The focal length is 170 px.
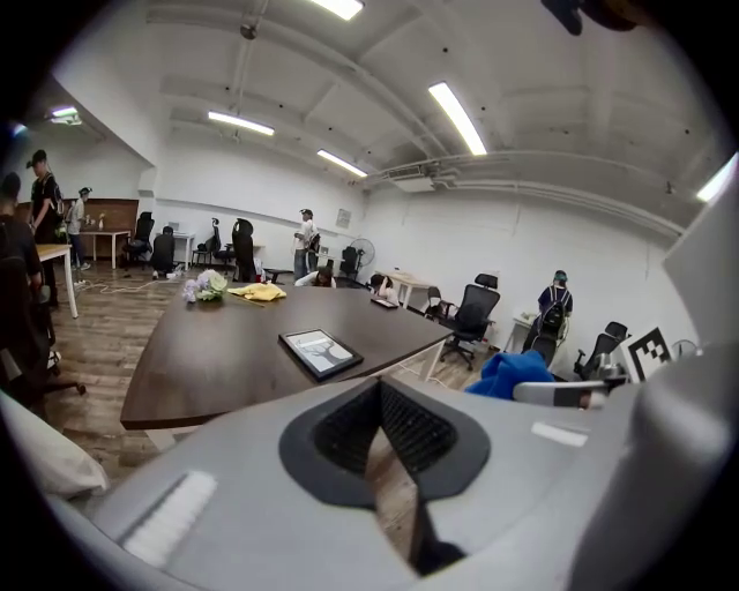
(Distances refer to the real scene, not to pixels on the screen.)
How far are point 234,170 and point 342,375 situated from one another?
4.82 metres

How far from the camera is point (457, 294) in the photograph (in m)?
3.11

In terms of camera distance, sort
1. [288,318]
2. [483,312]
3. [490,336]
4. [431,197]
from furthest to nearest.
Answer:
[431,197] > [490,336] > [483,312] > [288,318]

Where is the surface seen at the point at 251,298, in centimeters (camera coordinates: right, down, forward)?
(-50.7, 2.3, 63.9)

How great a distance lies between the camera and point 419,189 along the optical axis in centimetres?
367.5

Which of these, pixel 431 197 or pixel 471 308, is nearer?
pixel 471 308

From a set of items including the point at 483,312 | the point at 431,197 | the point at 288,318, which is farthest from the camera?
the point at 431,197

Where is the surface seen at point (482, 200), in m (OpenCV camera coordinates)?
(2.137, -1.820, 2.849)

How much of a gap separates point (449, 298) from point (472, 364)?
145.4 cm

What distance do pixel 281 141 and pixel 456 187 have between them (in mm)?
3954

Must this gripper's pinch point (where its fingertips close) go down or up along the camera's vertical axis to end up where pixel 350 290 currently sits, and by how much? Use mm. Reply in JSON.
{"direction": "up", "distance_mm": 72}

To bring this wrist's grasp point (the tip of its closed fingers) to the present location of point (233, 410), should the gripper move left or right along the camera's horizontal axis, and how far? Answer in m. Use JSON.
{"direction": "left", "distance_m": 0.237}

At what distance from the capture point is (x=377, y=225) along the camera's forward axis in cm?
482.4

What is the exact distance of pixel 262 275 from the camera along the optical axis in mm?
1821

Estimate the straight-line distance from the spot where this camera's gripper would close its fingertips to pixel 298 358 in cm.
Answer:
35.8

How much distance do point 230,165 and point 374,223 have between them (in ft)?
13.03

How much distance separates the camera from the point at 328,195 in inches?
174.85

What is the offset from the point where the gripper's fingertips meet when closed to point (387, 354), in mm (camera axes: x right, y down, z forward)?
(37, 141, 415)

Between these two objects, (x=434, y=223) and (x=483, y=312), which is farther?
(x=434, y=223)

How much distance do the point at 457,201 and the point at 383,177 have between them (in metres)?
1.89

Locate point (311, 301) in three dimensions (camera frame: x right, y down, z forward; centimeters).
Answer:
(-30.3, 4.4, 82.4)

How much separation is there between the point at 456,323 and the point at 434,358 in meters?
1.43

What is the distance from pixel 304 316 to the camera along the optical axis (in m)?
0.64

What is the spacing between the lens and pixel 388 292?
227.4cm

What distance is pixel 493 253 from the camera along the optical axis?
2.70m

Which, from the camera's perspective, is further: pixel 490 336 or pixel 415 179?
pixel 415 179

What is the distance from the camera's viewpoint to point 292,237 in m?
4.22
